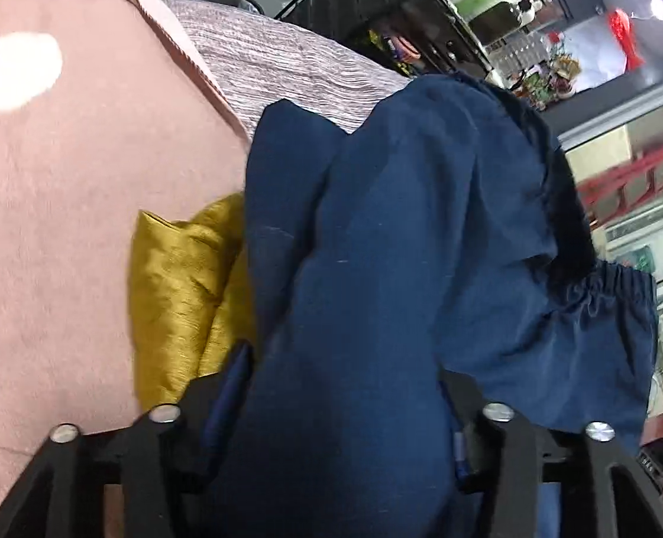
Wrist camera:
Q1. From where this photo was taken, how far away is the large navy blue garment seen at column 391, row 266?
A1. Approximately 9.4 centimeters.

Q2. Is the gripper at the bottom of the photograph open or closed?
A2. It appears open.

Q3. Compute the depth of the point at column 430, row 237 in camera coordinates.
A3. Around 11.1 centimeters.

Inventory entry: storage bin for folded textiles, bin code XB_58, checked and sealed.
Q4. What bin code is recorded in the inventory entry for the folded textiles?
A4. XB_58

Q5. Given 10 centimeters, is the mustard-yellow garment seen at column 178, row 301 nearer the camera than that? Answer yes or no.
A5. No.

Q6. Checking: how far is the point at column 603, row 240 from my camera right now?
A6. I'd say 224.7 centimeters.

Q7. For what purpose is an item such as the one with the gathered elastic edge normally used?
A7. It appears to be an article of clothing, which is normally worn on the body.

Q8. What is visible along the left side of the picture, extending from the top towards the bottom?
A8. It is a pale pink fabric surface with a bright white patch near its upper left.

